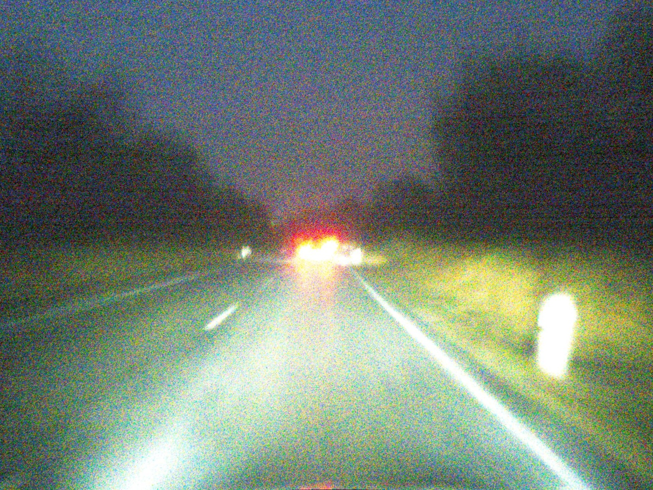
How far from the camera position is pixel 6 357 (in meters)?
8.92

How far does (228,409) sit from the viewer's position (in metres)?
6.19

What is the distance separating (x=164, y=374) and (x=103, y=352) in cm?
180

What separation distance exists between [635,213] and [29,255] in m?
20.7

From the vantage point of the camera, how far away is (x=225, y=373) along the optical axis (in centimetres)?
778

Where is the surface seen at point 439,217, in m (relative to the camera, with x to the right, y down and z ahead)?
(6.67, -1.52, 38.89)

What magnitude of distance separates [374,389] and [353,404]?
0.51 metres

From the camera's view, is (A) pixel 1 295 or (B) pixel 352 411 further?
(A) pixel 1 295

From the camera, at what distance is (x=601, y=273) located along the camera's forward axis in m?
15.5

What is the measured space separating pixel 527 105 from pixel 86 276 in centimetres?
1791

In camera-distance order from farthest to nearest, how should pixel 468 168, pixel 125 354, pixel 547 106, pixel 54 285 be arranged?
pixel 468 168 → pixel 54 285 → pixel 547 106 → pixel 125 354

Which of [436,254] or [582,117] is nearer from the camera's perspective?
[582,117]

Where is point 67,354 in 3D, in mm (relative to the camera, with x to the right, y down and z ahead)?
(-3502, 1404, 8931)

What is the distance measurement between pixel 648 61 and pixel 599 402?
24.0 ft

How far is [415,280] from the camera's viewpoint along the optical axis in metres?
27.5

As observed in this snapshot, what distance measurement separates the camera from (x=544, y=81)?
17.9 meters

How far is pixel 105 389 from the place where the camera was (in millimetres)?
6868

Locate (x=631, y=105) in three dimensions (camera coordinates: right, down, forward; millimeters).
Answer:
(6256, -2718, 13448)

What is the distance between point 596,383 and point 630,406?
983 mm

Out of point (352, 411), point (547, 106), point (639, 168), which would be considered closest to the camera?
point (352, 411)

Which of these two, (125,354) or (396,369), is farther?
(125,354)

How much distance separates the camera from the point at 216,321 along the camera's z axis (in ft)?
41.5

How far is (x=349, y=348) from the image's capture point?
972cm
